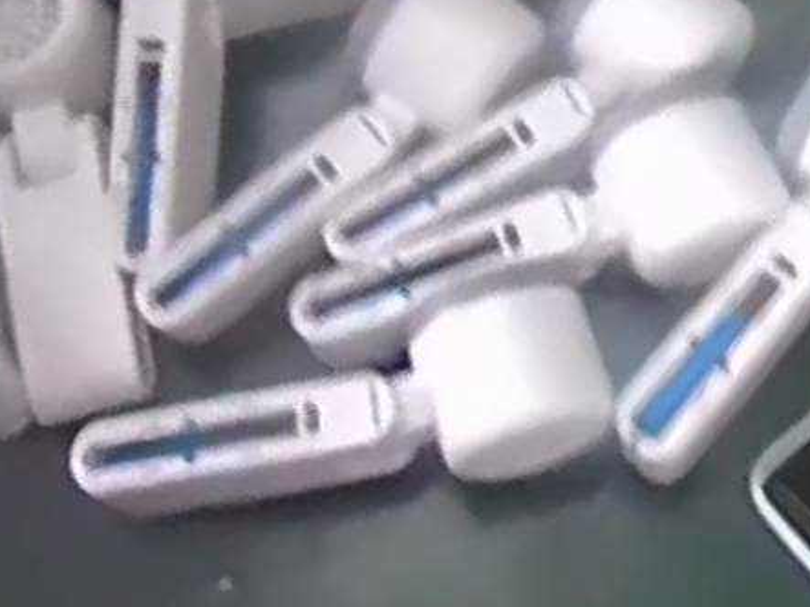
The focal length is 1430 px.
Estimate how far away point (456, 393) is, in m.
0.437
